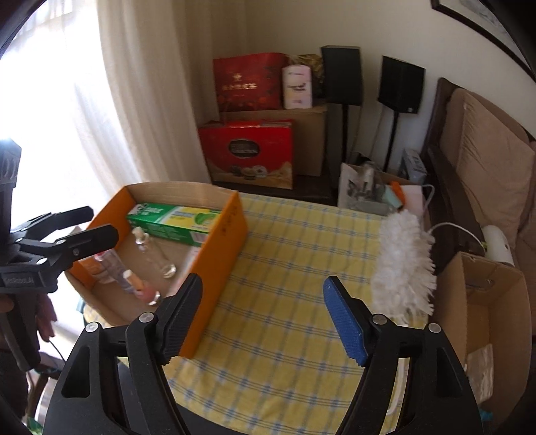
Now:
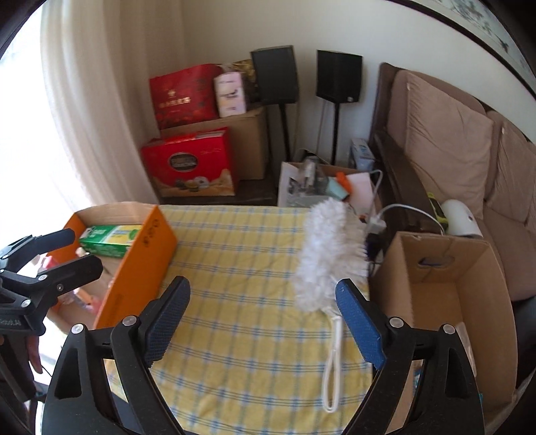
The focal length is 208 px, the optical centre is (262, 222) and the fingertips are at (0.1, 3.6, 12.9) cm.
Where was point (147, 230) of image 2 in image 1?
[226, 217]
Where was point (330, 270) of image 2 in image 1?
[409, 281]
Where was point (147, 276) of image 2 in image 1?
[220, 267]
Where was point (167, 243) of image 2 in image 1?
[240, 233]
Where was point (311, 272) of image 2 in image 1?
[392, 280]
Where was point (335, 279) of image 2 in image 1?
[412, 290]
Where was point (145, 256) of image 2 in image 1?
[221, 245]
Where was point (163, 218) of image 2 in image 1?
[241, 206]
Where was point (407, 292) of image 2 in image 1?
[464, 311]
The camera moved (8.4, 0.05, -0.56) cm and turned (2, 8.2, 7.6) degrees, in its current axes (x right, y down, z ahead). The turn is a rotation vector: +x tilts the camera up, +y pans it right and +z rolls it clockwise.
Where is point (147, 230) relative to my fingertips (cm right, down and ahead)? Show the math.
Same point in image 1: (226, 217)
Lens distortion: too large to triangulate
Depth by eye ≈ 27.7 cm
Right of the camera ≈ -17.2 cm
Down from the camera ≈ 1.2 cm
From the fingertips = (right, down, depth) - fingertips = (-17.2, 1.2, 27.7) - (0.1, 3.6, 12.9) = (-17.3, -2.4, 14.8) cm
Would the fingertips close on that exact spot? no
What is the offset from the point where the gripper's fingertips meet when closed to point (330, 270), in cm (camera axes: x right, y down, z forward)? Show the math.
Same point in image 1: (409, 281)
Lens distortion: too large to triangulate
Depth by eye ≈ 24.3 cm
Right of the camera ≈ 8.5 cm
Down from the camera ≈ 6.0 cm
From the fingertips = (right, down, depth) - fingertips = (8.5, 6.0, 24.3) - (0.1, 3.6, 12.9) = (8.4, 2.4, 11.4) cm
Would the fingertips close on that exact spot? no
